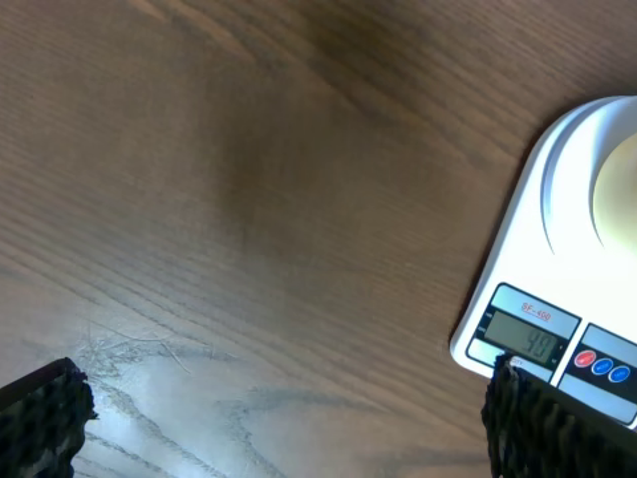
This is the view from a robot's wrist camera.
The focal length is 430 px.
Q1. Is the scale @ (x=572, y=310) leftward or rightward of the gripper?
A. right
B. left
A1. A

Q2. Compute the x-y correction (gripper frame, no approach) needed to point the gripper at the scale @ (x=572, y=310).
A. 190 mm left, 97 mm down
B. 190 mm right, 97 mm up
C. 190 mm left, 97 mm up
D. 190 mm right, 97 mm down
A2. D

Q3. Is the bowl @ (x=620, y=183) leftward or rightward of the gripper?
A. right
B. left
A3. A

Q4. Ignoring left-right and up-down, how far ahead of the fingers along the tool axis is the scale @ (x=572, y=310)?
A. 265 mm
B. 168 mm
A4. B

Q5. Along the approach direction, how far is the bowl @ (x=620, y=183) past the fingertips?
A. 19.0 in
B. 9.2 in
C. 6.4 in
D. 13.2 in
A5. C

